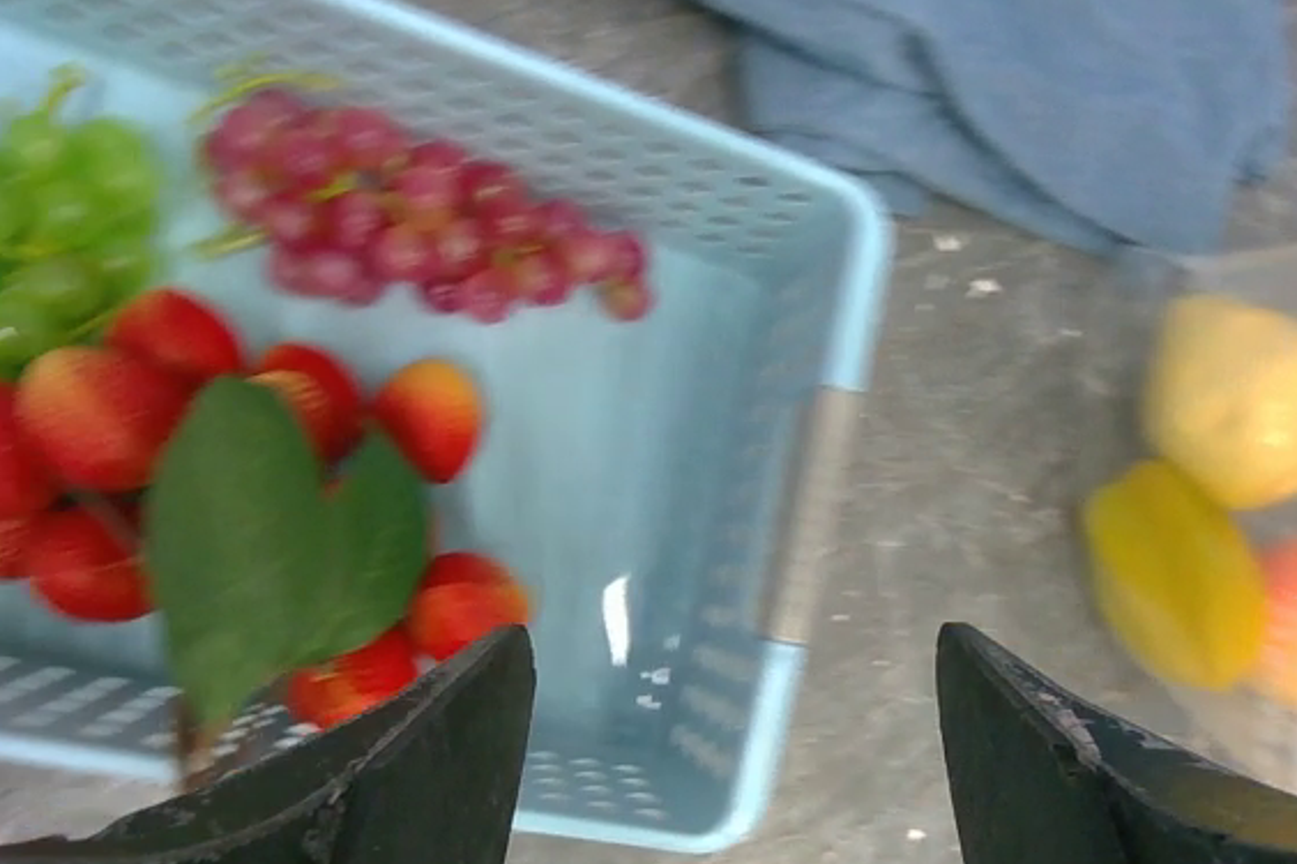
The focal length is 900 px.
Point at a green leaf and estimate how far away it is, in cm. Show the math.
Location: (236, 517)
Endpoints: (222, 378), (248, 697)
Size in pixels = √((248 − 222)² + (697 − 378)²) = 320 px
Actual size ≈ 7.5 cm
Distance from the camera = focal length × actual size / size in pixels = 900 × 7.5 / 320 = 21.1 cm
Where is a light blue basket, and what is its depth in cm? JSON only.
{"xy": [655, 482], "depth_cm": 33.9}
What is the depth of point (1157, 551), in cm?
33.6
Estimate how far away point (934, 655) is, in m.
0.374
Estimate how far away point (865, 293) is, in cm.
27.7
